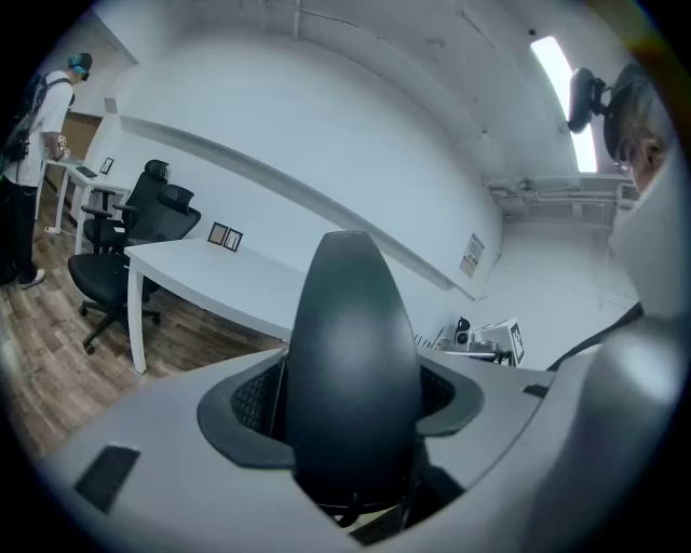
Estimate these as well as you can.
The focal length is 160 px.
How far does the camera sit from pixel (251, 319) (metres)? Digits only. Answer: 0.58
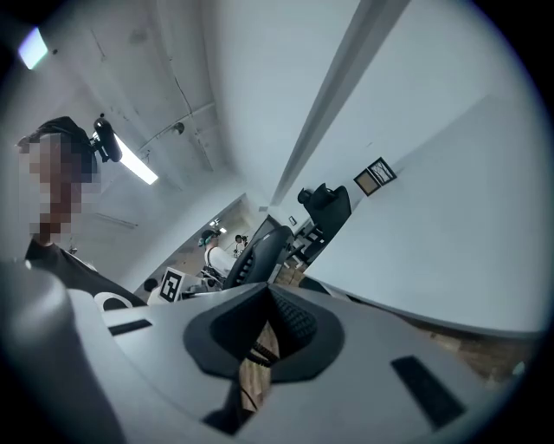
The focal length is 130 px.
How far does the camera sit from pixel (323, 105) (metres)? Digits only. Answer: 0.79
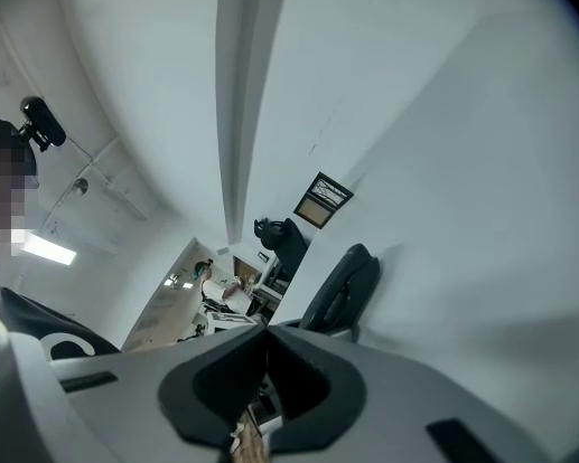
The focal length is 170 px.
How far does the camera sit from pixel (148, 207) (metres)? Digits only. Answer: 2.44
